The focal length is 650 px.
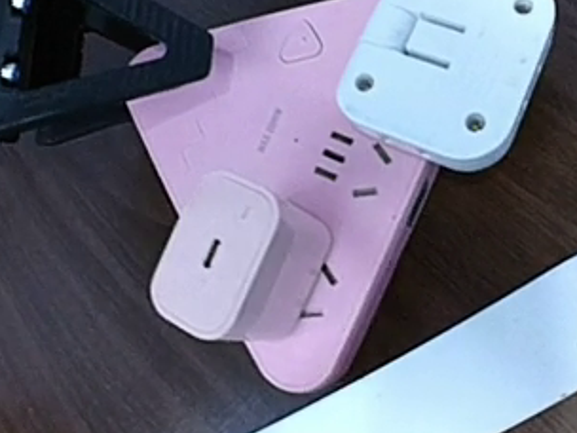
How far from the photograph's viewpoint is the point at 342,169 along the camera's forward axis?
0.626 ft

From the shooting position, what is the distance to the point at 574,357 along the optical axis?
0.481 feet

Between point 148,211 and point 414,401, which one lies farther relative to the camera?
point 148,211

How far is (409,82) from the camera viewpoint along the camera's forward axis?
0.179 m

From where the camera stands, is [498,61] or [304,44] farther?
[304,44]

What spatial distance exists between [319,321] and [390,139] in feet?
0.185

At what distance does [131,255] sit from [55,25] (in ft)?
0.348

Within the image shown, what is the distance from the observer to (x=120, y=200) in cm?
29.6

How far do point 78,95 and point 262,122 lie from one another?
59mm

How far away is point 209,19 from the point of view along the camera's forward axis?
0.297m

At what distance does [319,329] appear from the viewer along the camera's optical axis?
185 mm

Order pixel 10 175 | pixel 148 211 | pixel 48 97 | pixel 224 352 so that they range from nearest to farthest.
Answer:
1. pixel 48 97
2. pixel 224 352
3. pixel 148 211
4. pixel 10 175

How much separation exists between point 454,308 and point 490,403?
0.200ft

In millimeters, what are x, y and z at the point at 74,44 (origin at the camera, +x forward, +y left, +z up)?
(245, 87, 67)

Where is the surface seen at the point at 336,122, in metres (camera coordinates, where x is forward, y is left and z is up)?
(0.195, -0.015, 0.029)

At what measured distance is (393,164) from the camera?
0.185m

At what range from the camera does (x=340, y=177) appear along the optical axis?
19.1 centimetres

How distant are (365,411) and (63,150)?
8.86 inches

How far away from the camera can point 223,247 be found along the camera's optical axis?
0.169 meters

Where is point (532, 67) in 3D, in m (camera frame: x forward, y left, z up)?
(0.167, -0.067, 0.041)

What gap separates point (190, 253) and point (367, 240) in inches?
1.98

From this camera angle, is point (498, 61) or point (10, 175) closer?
point (498, 61)

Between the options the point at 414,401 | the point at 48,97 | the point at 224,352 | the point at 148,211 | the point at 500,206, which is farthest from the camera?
the point at 148,211
